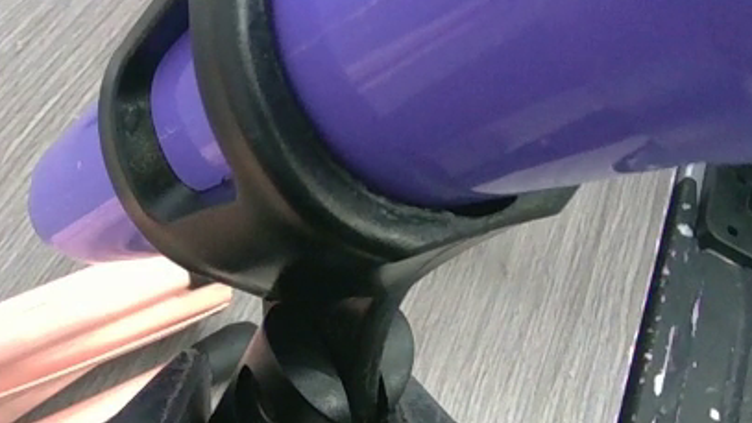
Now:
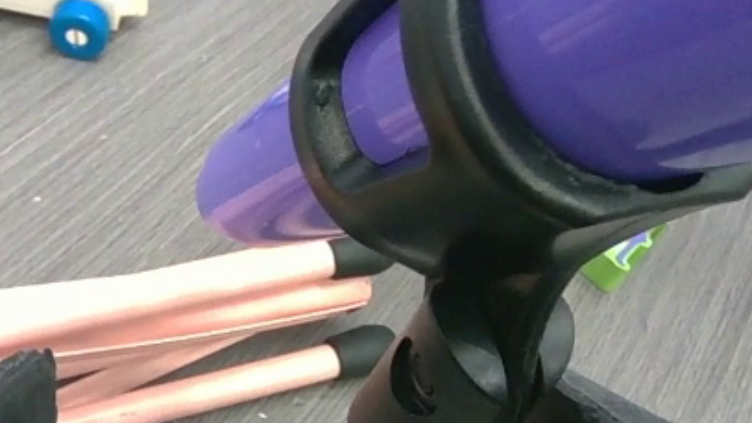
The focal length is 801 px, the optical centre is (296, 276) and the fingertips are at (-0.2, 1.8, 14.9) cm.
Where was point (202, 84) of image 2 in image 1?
[21, 75]
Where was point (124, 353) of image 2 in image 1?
out of view
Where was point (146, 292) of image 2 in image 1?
out of view
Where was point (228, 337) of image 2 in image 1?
[88, 366]
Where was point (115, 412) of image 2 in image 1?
out of view
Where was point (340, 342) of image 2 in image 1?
[208, 347]
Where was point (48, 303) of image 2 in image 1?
out of view
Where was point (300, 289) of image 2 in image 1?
[156, 303]
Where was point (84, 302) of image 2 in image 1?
out of view
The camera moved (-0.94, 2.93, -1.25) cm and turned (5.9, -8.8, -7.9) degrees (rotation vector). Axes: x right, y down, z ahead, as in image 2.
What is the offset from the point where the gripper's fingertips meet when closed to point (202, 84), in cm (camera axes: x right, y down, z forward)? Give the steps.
In image 1: (21, 75)
Lens distortion: small
Without the rotation = (21, 75) rotated by (-5.9, 8.8, 7.9) degrees = (179, 141)
Parallax in y = 141 − 84 = 57 px
Pixels from centre = 141 − 276 = -135 px
Depth = (focal length × move down − pixels from centre × move ahead) ÷ parallax = (801 × 2.93 − (-135) × (-1.25)) ÷ 57 = (2346.93 − 168.75) ÷ 57 = 2178.18 ÷ 57 = 38.2 cm
Right of the camera = (x − centre x) × depth ÷ focal length = (202 − 296) × 38.2 ÷ 801 = -4.5 cm
Down from the camera = (y − centre y) × depth ÷ focal length = (84 − 276) × 38.2 ÷ 801 = -9.2 cm
Offset = (right, down, depth) − fingertips = (-4.5, -9.2, 38.2) − (-0.2, 1.8, 14.9) = (-4.3, -11.0, 23.3) cm
Between the fingers? no
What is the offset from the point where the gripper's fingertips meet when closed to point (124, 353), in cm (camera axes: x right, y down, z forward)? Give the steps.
In image 1: out of view, so can't triangulate
Estimated depth ≈ 26.7 cm
Right of the camera = (x − centre x) × depth ÷ focal length = (124 − 296) × 26.7 ÷ 801 = -5.7 cm
Down from the camera = (y − centre y) × depth ÷ focal length = (353 − 276) × 26.7 ÷ 801 = 2.6 cm
Offset = (right, down, depth) − fingertips = (-5.7, 2.6, 26.7) − (-0.2, 1.8, 14.9) = (-5.5, 0.8, 11.8) cm
Between the fingers? no
